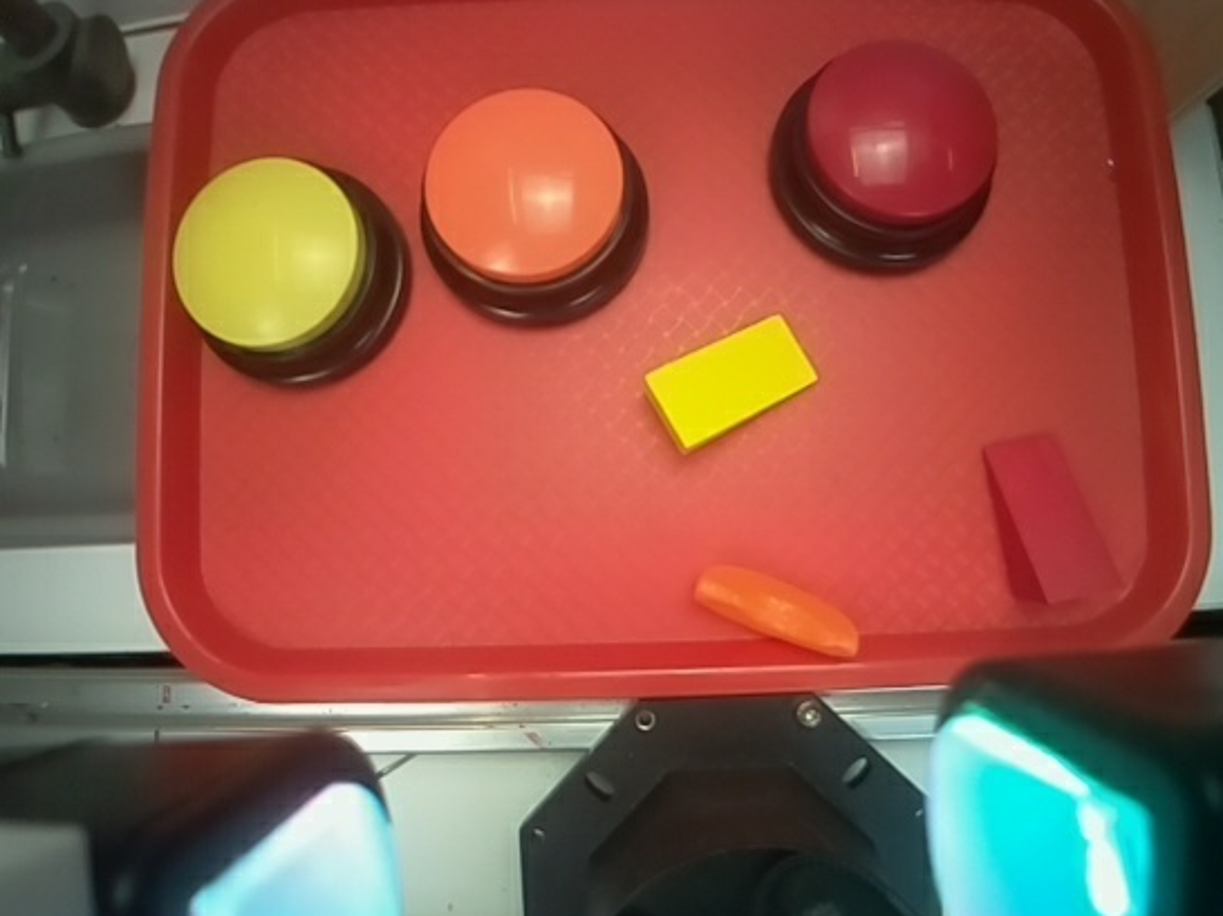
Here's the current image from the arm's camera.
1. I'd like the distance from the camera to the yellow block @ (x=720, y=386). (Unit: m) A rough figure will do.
The range from the camera to the yellow block @ (x=720, y=386) is 0.27 m.
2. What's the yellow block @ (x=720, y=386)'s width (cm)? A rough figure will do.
A grasp on the yellow block @ (x=720, y=386) requires a jaw opening of about 3 cm.
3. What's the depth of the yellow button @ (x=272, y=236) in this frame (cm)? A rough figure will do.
Relative to the camera, the yellow button @ (x=272, y=236) sits at a depth of 25 cm.
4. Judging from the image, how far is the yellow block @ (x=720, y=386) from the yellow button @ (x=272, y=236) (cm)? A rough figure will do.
Taking depth into account, the yellow block @ (x=720, y=386) and the yellow button @ (x=272, y=236) are 17 cm apart.
